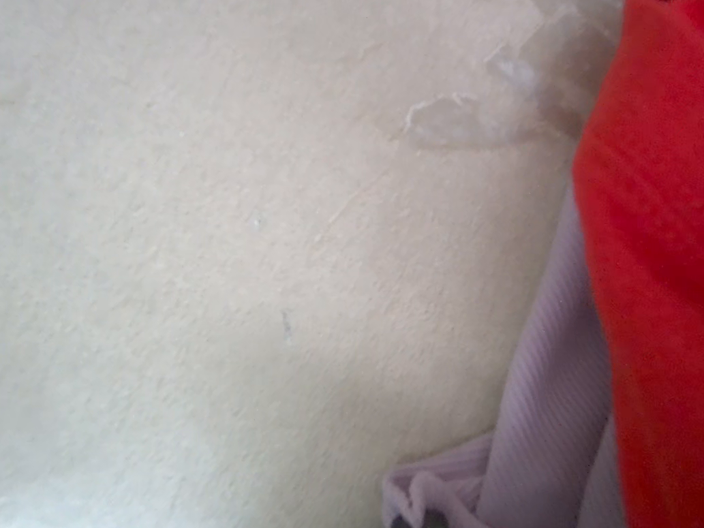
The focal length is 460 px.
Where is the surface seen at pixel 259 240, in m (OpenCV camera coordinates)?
(-0.021, -0.005, 0.114)

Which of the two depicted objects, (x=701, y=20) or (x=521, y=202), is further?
(x=521, y=202)

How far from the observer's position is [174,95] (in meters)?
0.12

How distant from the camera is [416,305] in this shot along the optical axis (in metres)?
0.11

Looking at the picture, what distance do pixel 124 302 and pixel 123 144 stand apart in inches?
1.35

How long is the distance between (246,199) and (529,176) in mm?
72

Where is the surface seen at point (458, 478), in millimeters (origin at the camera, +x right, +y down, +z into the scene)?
(25, 47, 103)

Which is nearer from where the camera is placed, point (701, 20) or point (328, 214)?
point (701, 20)

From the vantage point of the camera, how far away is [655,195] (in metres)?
0.07

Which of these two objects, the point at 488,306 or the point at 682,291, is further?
the point at 488,306

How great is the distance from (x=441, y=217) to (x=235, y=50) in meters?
0.06

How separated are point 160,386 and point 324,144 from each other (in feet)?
0.21

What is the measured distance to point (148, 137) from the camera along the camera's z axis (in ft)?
0.39

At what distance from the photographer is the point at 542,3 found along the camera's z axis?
0.12 meters

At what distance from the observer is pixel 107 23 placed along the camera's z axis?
0.12 meters

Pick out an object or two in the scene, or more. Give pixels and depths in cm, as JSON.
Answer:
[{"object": "counter", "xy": [124, 237], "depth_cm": 11.4}]

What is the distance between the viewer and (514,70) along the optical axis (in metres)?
0.12

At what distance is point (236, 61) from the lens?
120 mm
